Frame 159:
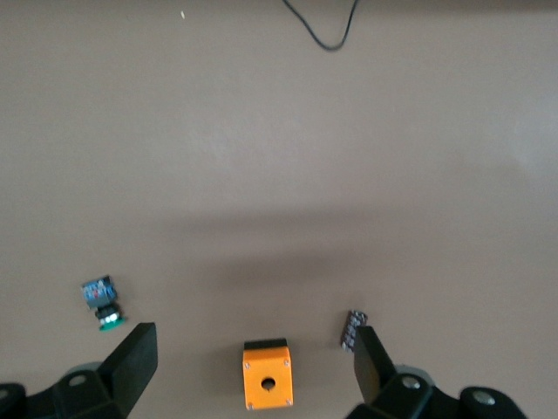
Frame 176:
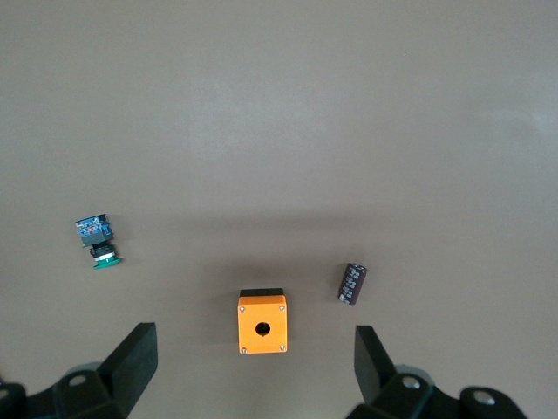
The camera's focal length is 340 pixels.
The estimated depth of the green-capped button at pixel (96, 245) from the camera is 50.2 cm.
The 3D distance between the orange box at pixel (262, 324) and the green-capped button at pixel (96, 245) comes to 27.5 cm.
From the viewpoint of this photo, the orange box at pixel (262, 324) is 50.9 cm away.
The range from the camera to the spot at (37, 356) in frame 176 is 54.8 cm.
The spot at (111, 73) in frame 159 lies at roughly 49.6 cm from the camera.
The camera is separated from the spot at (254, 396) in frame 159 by 50.5 cm.
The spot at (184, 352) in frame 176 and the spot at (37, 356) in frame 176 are 23.7 cm apart.
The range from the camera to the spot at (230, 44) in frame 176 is 49.4 cm.
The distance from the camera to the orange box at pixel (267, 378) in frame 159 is 51.2 cm.
